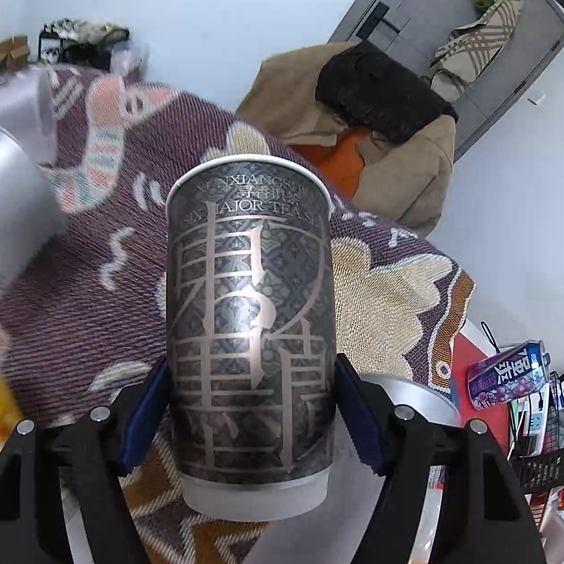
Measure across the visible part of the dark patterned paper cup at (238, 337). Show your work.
Actual size: about 6.4 cm
Endpoints: (167, 338), (335, 337)
Size in pixels = sqrt((335 - 167)^2 + (338 - 337)^2) = 168 px
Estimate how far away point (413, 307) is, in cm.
23.9
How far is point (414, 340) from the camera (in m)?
0.240
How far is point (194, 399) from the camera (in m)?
0.087
